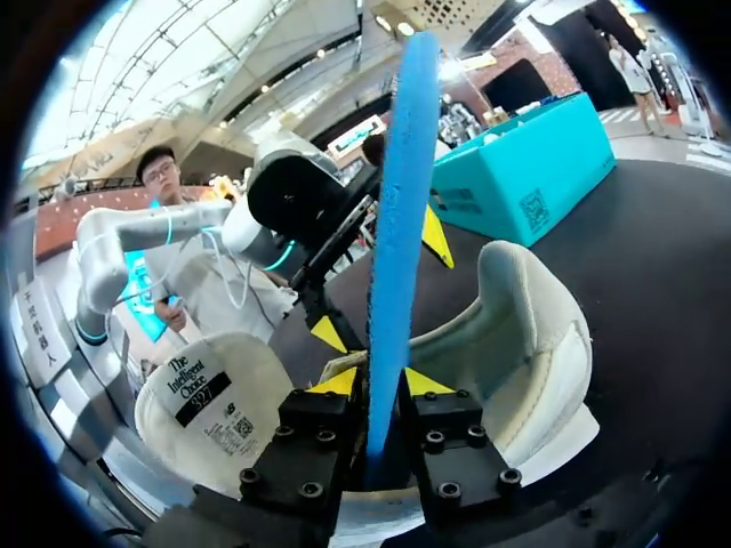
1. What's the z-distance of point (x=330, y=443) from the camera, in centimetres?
roughly 6.1 centimetres
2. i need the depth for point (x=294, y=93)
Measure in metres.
roughly 4.649 metres
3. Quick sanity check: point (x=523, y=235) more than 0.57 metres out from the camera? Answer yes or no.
no
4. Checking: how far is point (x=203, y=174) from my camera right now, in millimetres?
roughly 4694 millimetres
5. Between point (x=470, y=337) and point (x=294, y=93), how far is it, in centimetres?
roughly 718.5 centimetres
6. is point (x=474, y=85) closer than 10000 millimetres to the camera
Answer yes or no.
yes
